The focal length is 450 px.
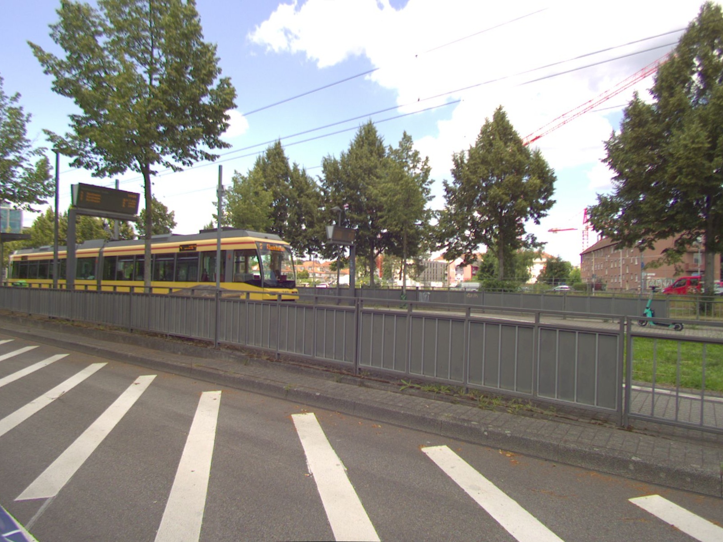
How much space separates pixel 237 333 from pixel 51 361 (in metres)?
3.64

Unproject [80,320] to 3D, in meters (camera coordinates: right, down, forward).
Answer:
(-6.61, 1.15, 10.20)

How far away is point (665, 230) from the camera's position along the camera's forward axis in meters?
23.9

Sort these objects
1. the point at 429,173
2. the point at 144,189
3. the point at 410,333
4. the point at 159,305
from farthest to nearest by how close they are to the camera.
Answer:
the point at 429,173, the point at 144,189, the point at 159,305, the point at 410,333

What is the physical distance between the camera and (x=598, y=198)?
26.3 meters

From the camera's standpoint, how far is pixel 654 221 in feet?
80.0

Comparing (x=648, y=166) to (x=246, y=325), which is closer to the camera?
(x=246, y=325)

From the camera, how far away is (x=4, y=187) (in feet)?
49.4

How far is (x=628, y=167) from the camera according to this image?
2393cm

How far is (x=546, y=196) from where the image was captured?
27832 mm

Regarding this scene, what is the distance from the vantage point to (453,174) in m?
28.8

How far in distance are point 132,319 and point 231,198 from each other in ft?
54.9

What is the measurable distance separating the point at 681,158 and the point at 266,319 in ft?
72.1

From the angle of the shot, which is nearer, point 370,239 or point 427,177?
point 427,177

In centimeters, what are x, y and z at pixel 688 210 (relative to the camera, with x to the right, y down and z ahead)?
(1609, -289, 2336)

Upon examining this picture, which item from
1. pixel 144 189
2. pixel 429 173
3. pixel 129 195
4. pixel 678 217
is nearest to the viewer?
pixel 144 189

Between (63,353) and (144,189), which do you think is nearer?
(63,353)

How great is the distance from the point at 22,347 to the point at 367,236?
2394 centimetres

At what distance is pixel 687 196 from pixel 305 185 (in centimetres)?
2757

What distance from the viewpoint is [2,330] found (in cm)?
1130

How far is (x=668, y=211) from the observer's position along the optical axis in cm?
2658

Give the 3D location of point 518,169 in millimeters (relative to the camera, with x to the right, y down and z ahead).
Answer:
(9220, -5871, 27351)

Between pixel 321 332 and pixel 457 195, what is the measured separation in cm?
2436
